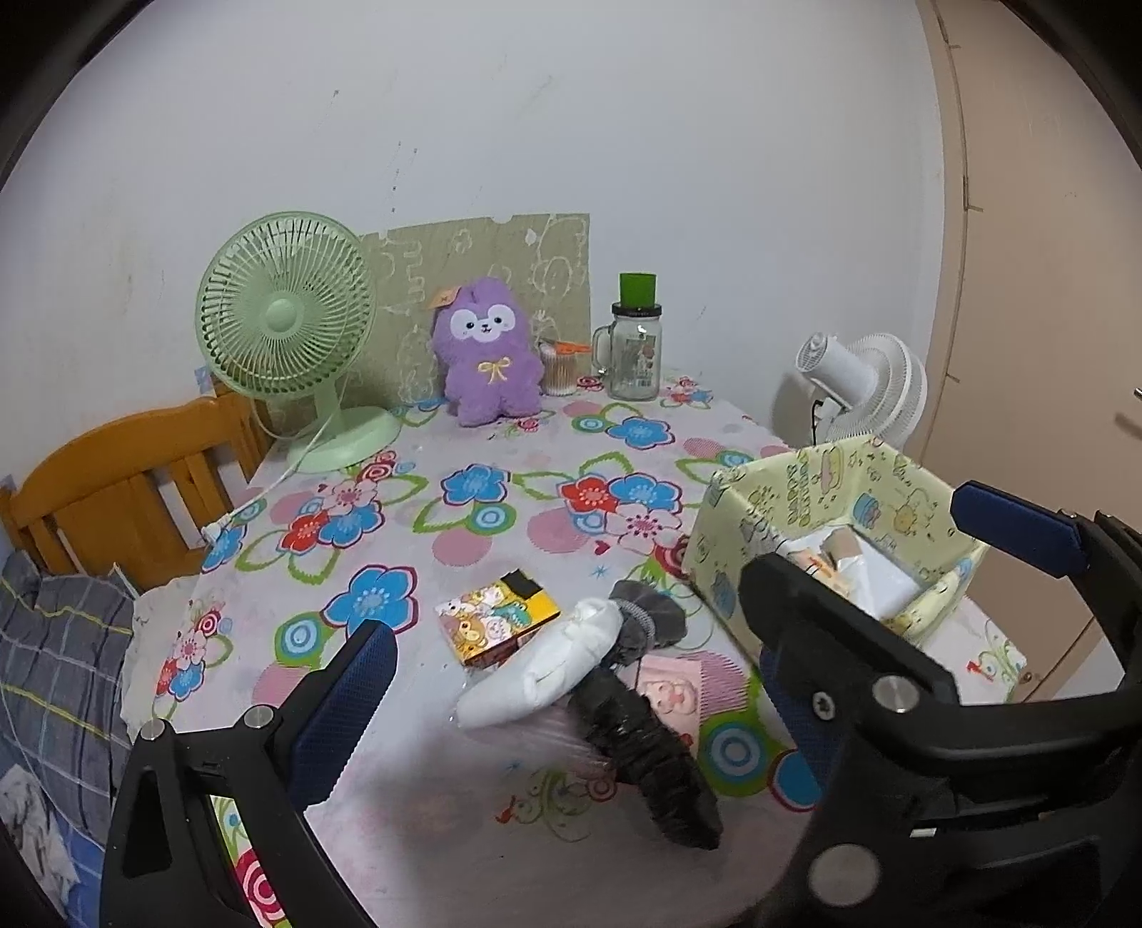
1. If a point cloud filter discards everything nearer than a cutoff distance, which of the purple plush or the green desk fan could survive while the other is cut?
the purple plush
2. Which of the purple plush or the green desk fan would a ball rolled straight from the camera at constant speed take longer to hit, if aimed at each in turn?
the purple plush
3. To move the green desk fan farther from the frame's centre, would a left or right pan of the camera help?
right
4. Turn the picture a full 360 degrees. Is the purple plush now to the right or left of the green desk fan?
right
